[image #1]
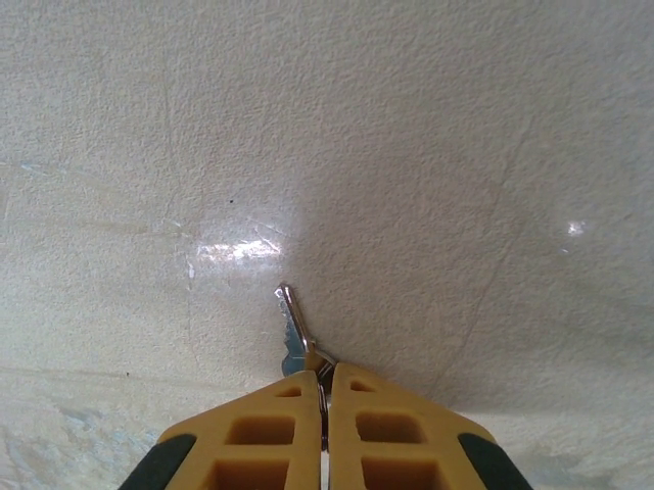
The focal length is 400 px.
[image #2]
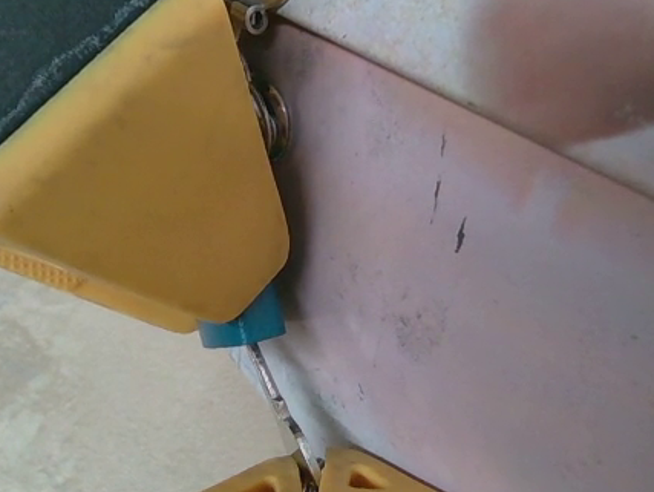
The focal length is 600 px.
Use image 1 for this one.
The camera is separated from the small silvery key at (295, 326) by 8.7 cm.
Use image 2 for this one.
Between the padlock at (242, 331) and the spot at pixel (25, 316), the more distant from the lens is the spot at pixel (25, 316).
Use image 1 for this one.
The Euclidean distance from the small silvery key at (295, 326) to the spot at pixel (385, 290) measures 2.2 cm.
